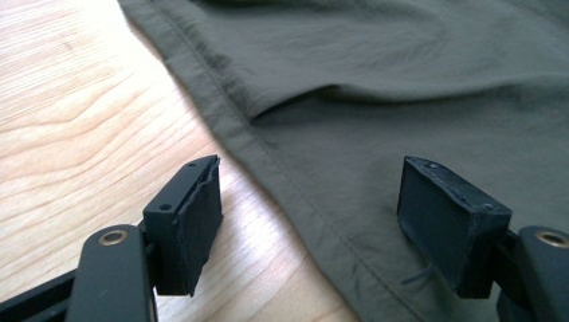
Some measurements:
How far is the point at column 36, row 218 away from the shorts seen at column 403, row 87? Round it. Answer: approx. 15 centimetres
Tell which is farther away: the point at column 134, row 39 or the point at column 247, row 235. Answer: the point at column 134, row 39
From the viewpoint of this shot, is the shorts seen at column 403, row 87 under 20 centimetres away? (yes/no) Answer: yes
Give me the difference in range between the point at column 526, row 52 and the point at column 558, row 134, the first being farther. Round it. Answer: approx. 3 centimetres
